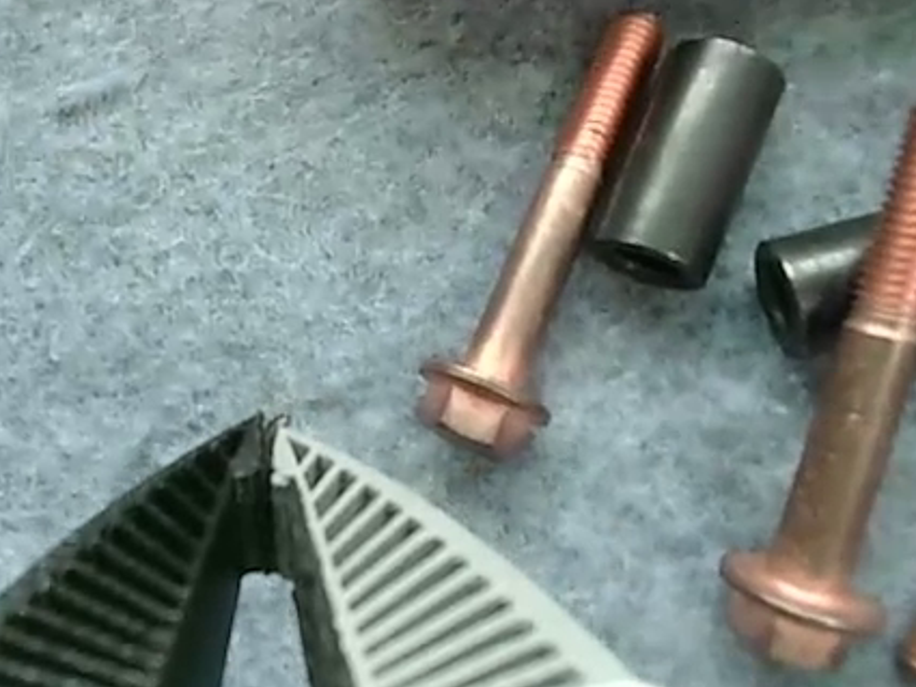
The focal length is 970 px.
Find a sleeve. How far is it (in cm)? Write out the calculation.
Pixel: (684, 158)
Edge pixels: (634, 279), (733, 40)
Span in the image = sqrt((733 - 634)^2 + (279 - 40)^2) = 259 px
Actual span: about 3.8 cm
Depth = focal length * actual span / span in the image = 970 * 3.8 / 259 = 14.2 cm
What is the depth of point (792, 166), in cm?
15.2
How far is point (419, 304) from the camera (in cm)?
16.0
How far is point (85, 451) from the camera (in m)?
0.168
